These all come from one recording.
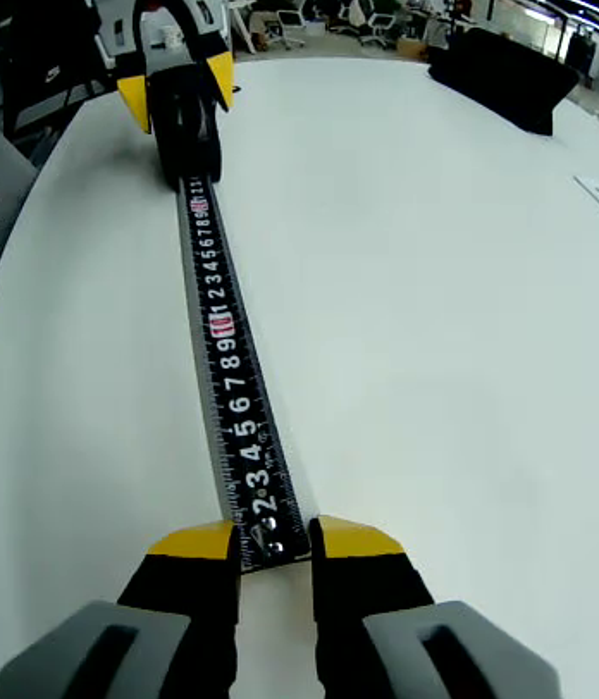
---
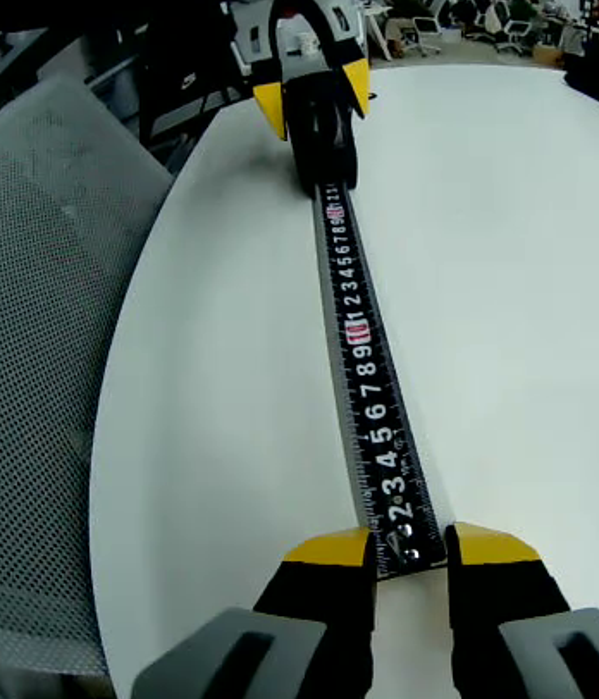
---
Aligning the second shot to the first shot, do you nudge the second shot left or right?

left

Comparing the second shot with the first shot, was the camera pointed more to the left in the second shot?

yes

